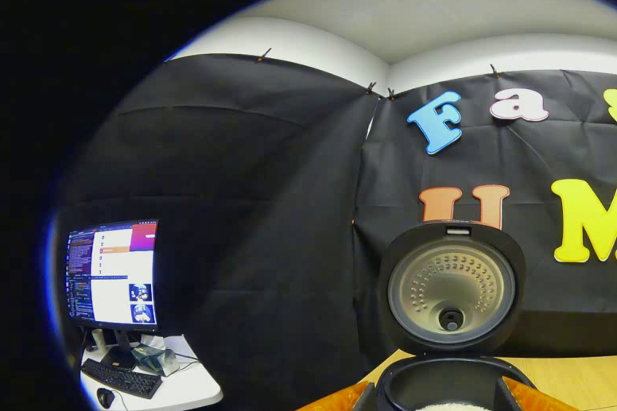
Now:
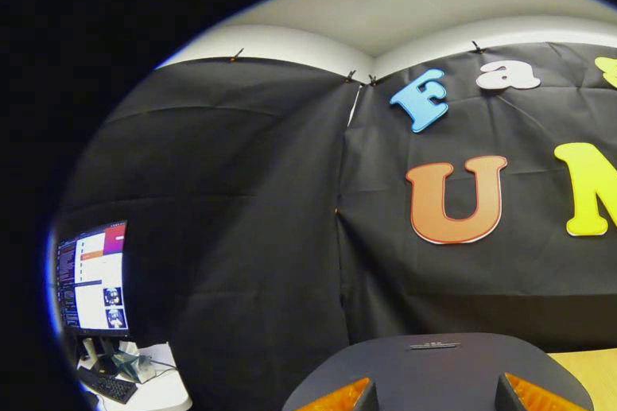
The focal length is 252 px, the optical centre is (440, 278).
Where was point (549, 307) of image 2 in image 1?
[533, 319]
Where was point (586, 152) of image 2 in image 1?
[579, 188]
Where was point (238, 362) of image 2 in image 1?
[253, 355]
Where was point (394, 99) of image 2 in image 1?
[411, 118]
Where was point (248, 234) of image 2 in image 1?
[271, 239]
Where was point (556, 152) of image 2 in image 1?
[553, 187]
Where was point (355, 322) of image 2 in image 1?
[365, 323]
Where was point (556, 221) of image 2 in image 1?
[546, 248]
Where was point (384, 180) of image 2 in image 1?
[398, 197]
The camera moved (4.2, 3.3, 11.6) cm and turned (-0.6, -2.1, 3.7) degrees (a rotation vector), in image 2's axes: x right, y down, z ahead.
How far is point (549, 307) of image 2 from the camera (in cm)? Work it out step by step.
Same point in image 1: (533, 319)
Lens distortion: too large to triangulate
Estimated depth ≈ 58.3 cm
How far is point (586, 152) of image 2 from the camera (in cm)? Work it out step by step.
Same point in image 1: (579, 188)
Lens distortion: too large to triangulate
Estimated depth ≈ 49.7 cm
